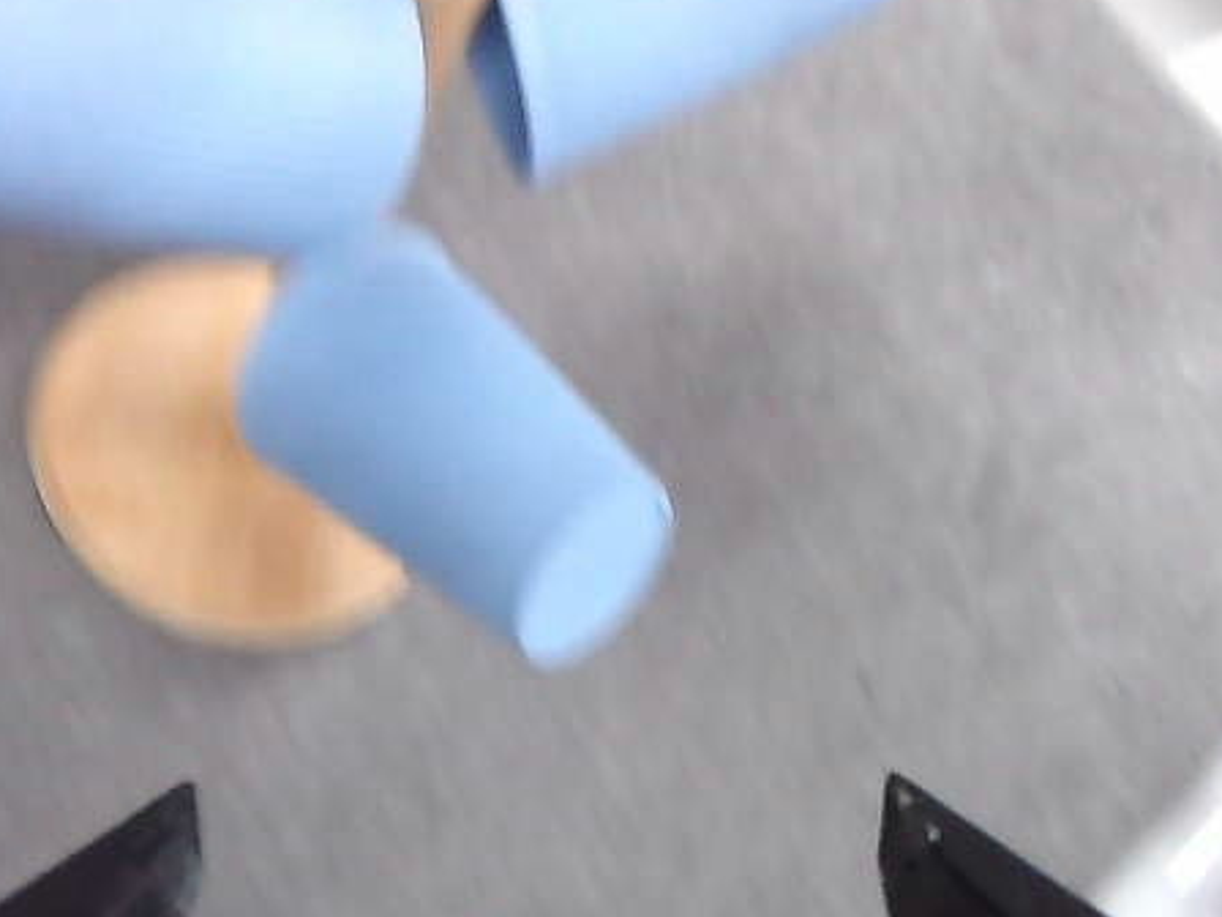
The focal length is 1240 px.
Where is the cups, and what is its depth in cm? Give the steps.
Position in the image: (451, 448)
Edges: (282, 285), (620, 623)
Size in pixels = √((620 - 282)² + (623 - 285)²) = 478 px
Actual size ≈ 13.0 cm
Distance from the camera = focal length × actual size / size in pixels = 1240 × 13.0 / 478 = 33.7 cm
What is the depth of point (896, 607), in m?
0.566
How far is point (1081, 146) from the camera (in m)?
0.785
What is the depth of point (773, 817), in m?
0.495
